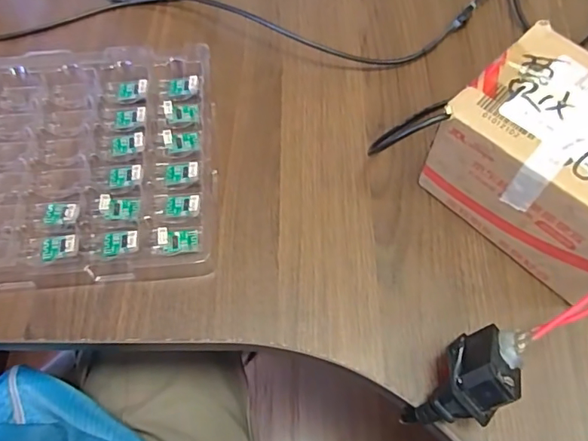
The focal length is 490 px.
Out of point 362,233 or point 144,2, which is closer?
point 362,233

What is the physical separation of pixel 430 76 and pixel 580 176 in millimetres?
202

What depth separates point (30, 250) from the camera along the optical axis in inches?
13.91

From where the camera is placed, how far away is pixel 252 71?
1.454 feet

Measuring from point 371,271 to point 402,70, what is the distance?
0.20m

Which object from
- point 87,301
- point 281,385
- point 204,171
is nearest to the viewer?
point 87,301

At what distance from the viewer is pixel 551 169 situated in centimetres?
28.7

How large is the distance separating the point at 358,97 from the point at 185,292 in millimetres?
228

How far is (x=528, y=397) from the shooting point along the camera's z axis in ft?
1.03

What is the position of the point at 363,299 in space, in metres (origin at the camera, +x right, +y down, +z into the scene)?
(0.049, 0.056, 0.348)

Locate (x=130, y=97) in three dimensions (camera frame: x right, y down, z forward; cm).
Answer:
(-13.9, -10.4, 42.1)

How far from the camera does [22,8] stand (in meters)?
0.48

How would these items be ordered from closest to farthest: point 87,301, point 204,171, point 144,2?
1. point 87,301
2. point 204,171
3. point 144,2

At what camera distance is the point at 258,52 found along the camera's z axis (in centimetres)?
45.7

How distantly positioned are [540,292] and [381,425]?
2.435 feet

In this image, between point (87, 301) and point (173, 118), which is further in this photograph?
point (173, 118)

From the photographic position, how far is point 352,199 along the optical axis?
1.263 feet

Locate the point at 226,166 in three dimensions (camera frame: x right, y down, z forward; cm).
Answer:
(-5.4, -4.3, 39.5)

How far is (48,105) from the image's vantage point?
41.4 cm

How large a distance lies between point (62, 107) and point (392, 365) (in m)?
0.33

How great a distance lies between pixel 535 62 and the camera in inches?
12.64

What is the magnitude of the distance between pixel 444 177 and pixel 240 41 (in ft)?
0.78
